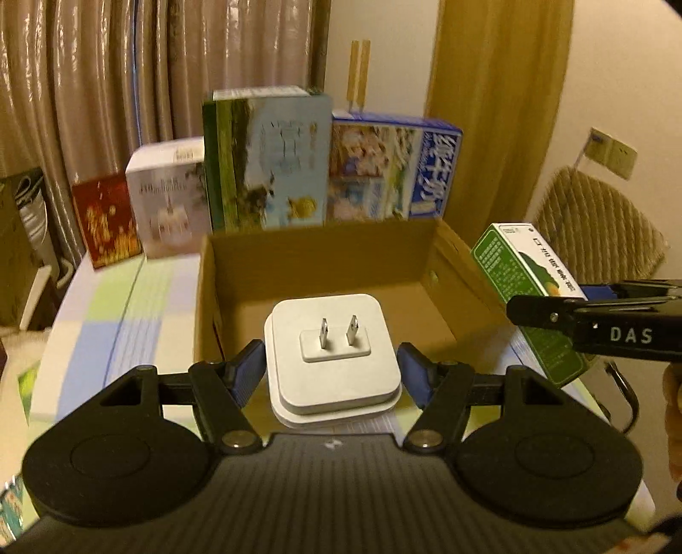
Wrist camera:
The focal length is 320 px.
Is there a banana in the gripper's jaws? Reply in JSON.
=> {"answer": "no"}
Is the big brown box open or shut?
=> The big brown box is open.
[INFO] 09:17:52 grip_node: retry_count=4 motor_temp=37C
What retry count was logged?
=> The logged retry count was 4.
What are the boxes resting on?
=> A table with a checked cloth
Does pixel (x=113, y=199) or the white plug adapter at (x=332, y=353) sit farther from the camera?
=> Pixel (x=113, y=199)
